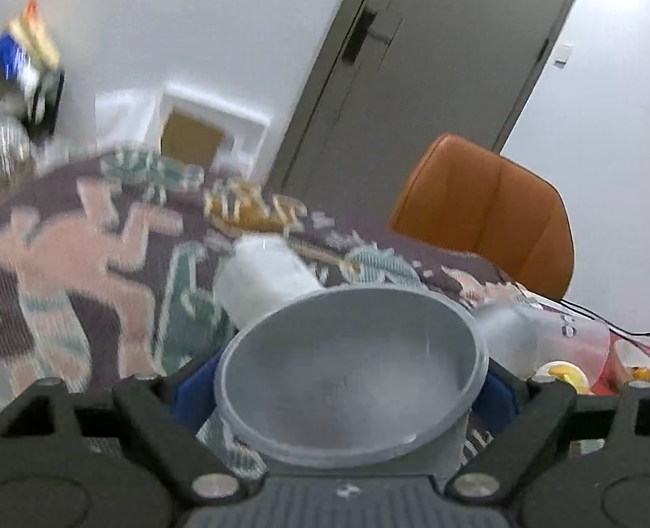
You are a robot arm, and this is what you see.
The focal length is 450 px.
camera range gap the surface at <57, 94> over the surface at <446, 219> - 2.0 feet
sensor-to-surface at <360, 94> distance - 5.5 feet
nearer the camera, the surface at <349, 243> or the surface at <79, 108> - the surface at <349, 243>
direct distance the surface at <476, 132>–the surface at <57, 94> - 5.9 feet
the surface at <349, 243> / the surface at <360, 94> distance - 4.3 feet
